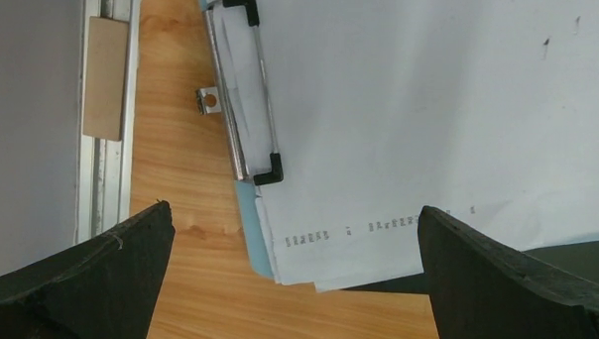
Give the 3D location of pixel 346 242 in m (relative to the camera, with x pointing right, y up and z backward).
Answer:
(0.027, -0.041, -0.246)

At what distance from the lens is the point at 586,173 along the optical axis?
0.748 ft

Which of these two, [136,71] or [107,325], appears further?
[136,71]

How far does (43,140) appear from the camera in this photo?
0.24 m

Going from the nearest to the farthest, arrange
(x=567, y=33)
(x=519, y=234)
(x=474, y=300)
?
1. (x=474, y=300)
2. (x=567, y=33)
3. (x=519, y=234)

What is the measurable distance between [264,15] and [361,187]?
104mm

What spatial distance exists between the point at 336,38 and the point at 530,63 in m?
0.10

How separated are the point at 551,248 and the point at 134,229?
235 millimetres

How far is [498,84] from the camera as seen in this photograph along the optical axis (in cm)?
21.9

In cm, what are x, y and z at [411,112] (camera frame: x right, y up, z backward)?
(5.8, 3.0, -22.4)

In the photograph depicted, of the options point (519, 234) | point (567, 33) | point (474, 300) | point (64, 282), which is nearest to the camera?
point (64, 282)

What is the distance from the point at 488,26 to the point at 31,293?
21.7 cm

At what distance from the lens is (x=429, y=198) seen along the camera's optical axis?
23.7 centimetres

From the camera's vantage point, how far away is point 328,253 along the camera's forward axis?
24.7 centimetres

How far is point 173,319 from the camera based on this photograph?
0.28 meters

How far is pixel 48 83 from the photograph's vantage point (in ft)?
0.78

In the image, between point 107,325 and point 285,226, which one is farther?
point 285,226

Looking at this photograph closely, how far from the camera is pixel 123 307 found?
0.347ft

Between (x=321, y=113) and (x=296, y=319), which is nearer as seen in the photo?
(x=321, y=113)

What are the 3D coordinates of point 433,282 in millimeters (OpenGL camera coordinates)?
(41, -35, -132)

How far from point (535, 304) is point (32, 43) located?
245 millimetres

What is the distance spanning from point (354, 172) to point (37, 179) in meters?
0.18

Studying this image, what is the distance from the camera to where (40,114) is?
237 mm
